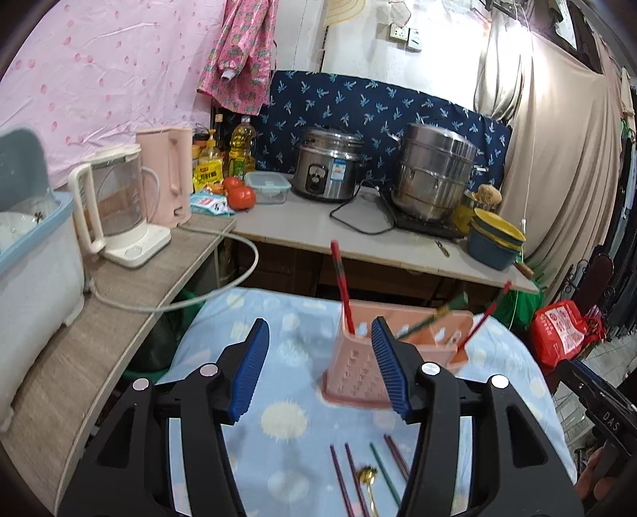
<question>The kettle at 114,207 — depth? In cm, please.</question>
<answer>33.9</answer>
<question>Estimate the camera's range to point 245,139. In cm, please.</question>
<answer>80.9</answer>
<question>Give the depth of the pink caddy at 358,370 relative to the camera. In cm, please.</question>
<answer>26.3</answer>
<question>How far does point 314,311 lie from the point of view of this shot? In cm, please.</question>
<answer>42.0</answer>
<question>Pick the farther one: point 245,146 or point 160,77.</question>
<answer>point 245,146</answer>
<question>distance the pink caddy at 358,370 and the kettle at 114,207
In cm, please.</question>
<answer>49.9</answer>
